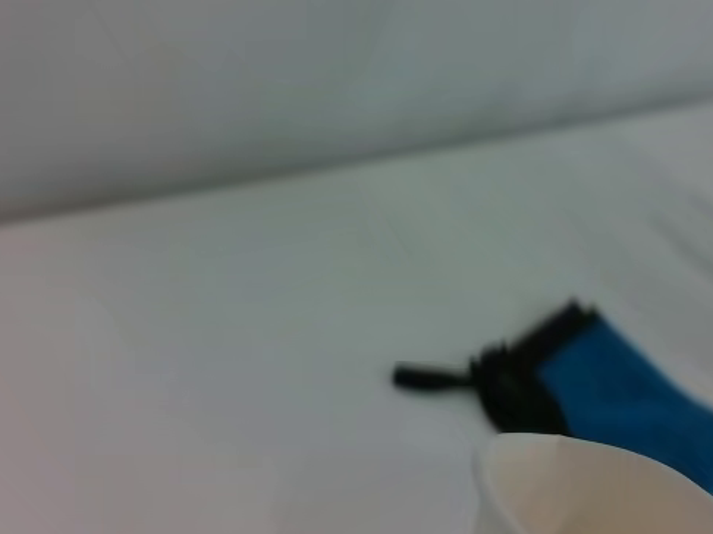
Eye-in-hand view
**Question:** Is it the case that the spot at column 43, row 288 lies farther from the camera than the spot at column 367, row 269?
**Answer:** nope

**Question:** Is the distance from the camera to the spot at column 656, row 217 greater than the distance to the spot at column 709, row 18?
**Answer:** nope

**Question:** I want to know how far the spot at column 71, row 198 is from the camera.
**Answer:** Along the camera's viewing axis, the spot at column 71, row 198 is 444 mm out.

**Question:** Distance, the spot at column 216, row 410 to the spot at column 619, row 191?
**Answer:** distance from the spot at column 216, row 410 to the spot at column 619, row 191 is roughly 384 mm

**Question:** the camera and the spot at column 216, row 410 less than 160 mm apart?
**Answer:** nope

